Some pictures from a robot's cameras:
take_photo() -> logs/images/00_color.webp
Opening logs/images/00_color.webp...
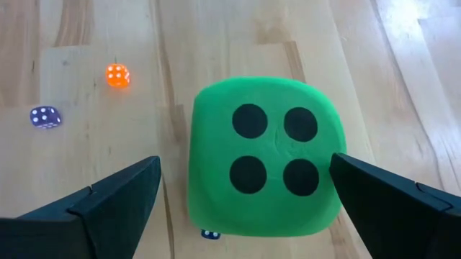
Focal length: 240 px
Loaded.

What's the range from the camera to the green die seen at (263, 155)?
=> 4.3 in.
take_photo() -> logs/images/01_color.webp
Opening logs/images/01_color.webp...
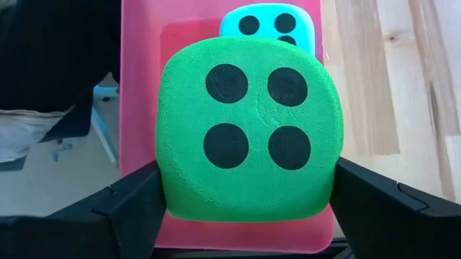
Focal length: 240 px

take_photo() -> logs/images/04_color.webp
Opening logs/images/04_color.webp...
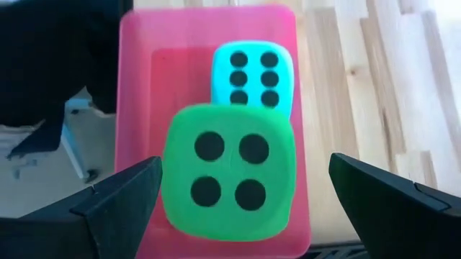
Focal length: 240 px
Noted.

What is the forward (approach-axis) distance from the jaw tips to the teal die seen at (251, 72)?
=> 5.1 in.
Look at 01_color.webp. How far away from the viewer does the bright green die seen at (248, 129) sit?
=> 3.5 in.
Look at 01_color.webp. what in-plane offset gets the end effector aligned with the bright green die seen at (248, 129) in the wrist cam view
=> Left by 0.1 in / up by 0.9 in.
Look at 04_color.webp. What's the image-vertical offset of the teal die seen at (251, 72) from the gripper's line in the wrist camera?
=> Up by 1.1 in.
